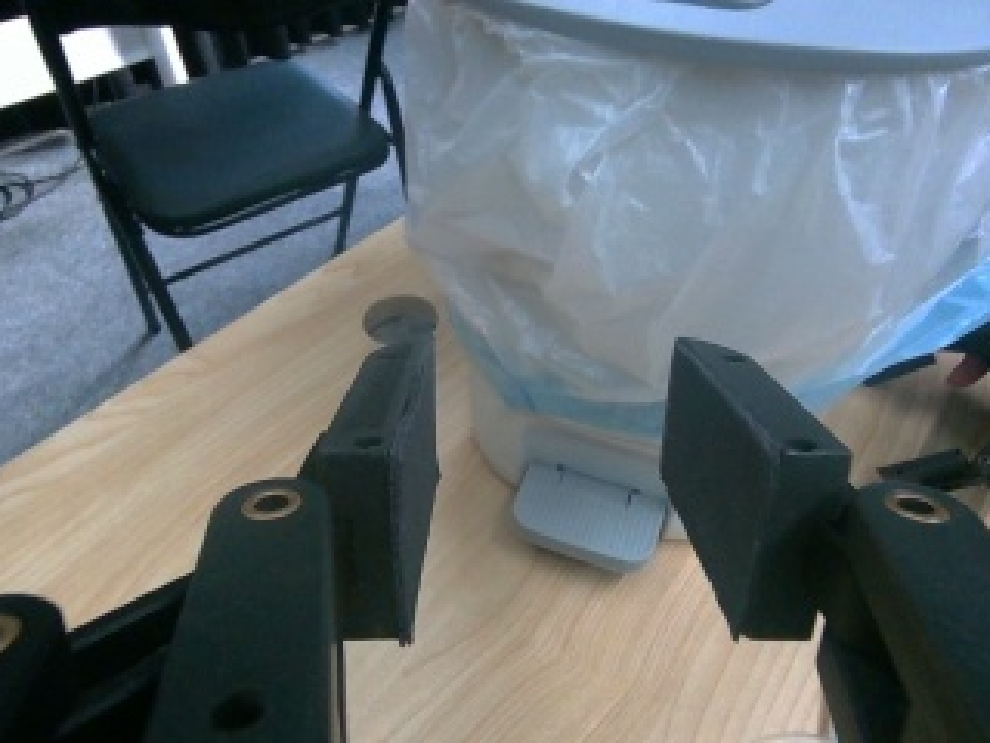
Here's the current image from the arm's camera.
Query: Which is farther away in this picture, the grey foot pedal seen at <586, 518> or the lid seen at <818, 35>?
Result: grey foot pedal
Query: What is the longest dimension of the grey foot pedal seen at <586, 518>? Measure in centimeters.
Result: 6.7
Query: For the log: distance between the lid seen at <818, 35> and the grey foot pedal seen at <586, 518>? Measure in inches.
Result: 8.5
